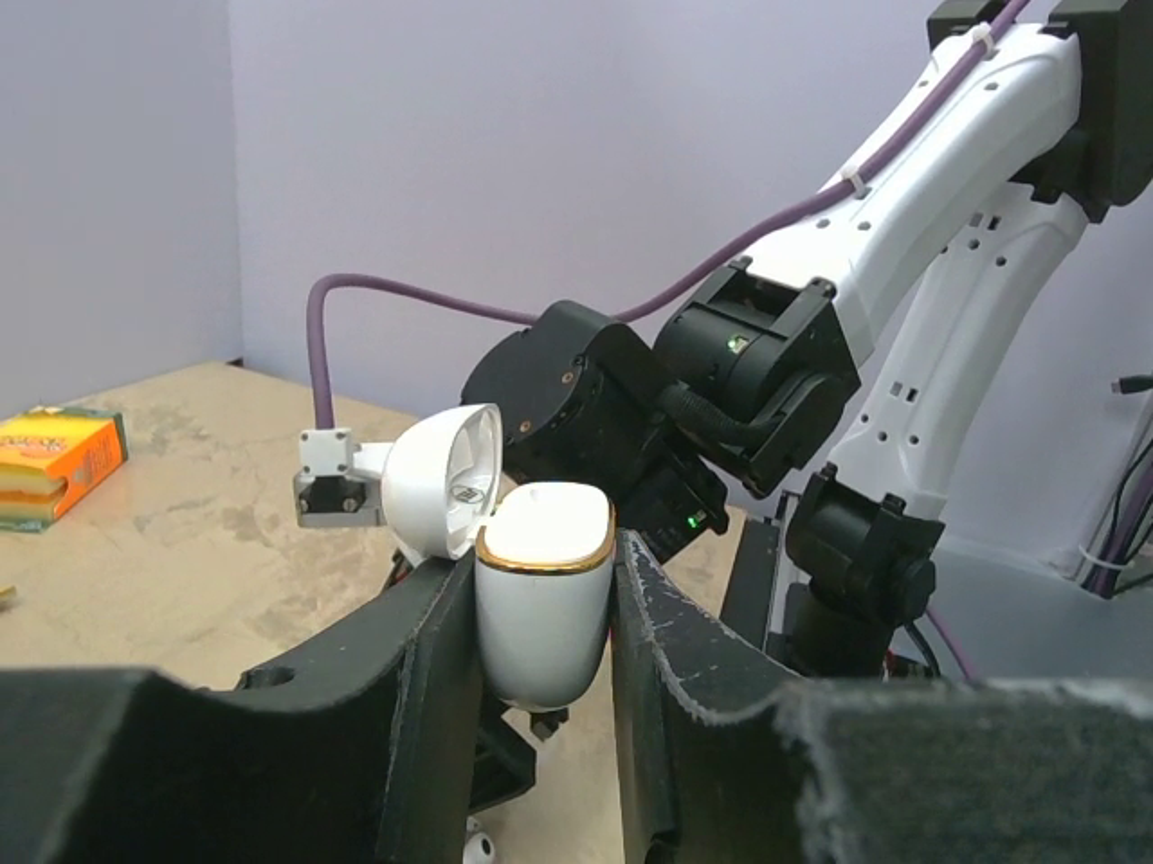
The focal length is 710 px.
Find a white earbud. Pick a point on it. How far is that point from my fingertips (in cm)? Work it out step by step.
Where the fingertips would meet: pixel (549, 553), depth ~ 14.8 cm
White earbud: pixel (546, 548), depth ~ 11.2 cm
Forward = object depth - fingertip depth = 11.2 - 14.8 = -3.6 cm
Right of the fingertips ~ 0.2 cm
Down from the fingertips ~ -0.7 cm
Distance = sqrt(forward**2 + right**2 + down**2) = sqrt((-3.6)**2 + 0.2**2 + (-0.7)**2) = 3.7 cm
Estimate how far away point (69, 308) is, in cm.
71.2
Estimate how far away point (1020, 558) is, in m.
0.701
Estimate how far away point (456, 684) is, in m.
0.096
